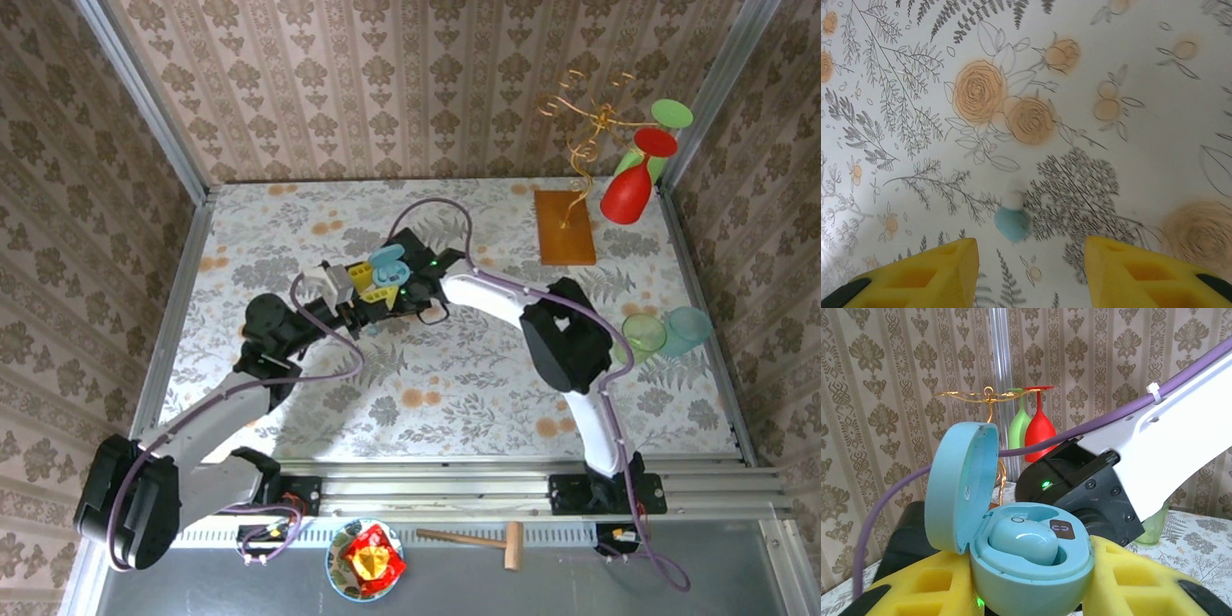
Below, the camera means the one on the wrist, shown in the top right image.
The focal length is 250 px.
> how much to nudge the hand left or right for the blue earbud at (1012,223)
left 10 mm
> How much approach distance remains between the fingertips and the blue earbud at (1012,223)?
41 mm
